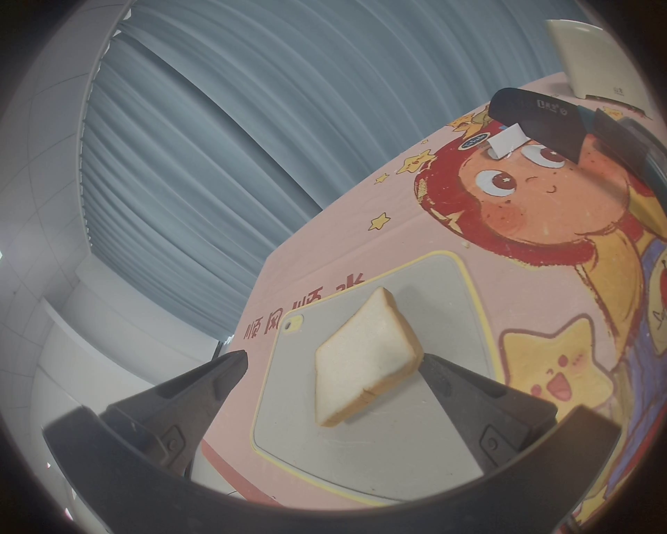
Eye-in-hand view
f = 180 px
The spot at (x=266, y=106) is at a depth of 64.5 centimeters.
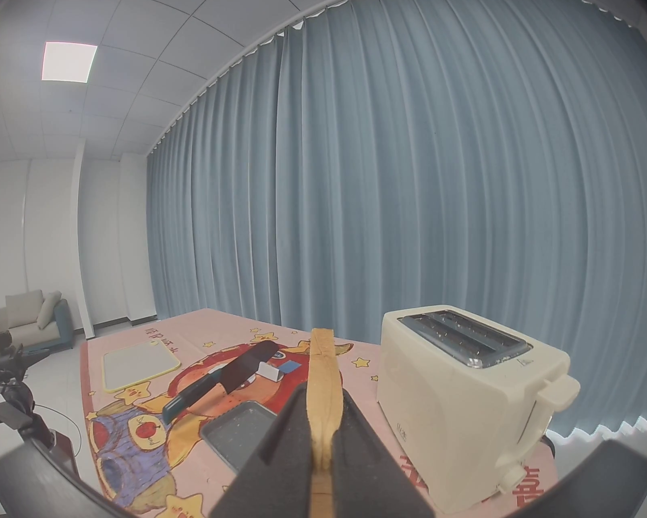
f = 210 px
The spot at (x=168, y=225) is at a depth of 226.1 centimeters.
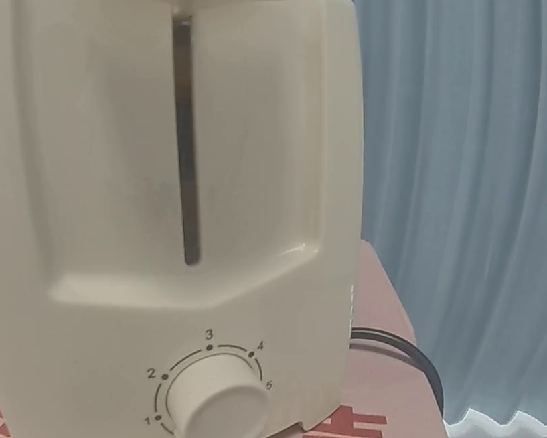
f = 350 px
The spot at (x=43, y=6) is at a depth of 6.0 centimeters.
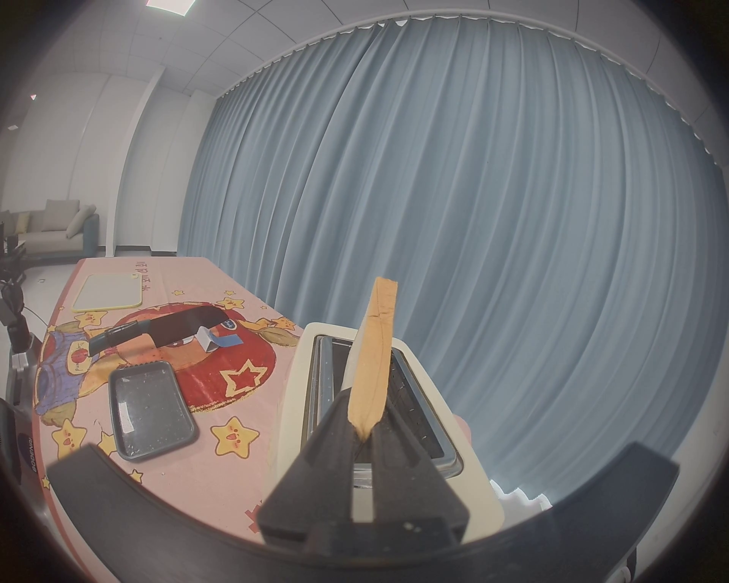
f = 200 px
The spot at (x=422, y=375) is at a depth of 18.0 centimeters.
